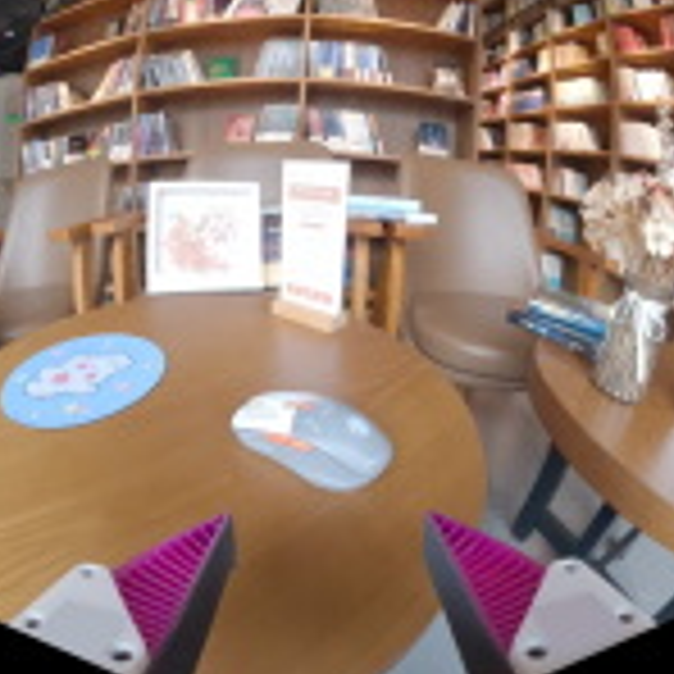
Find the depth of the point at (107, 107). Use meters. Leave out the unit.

1.68

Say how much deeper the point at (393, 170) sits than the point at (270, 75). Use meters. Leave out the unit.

0.46

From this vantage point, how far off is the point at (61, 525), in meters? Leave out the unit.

0.20

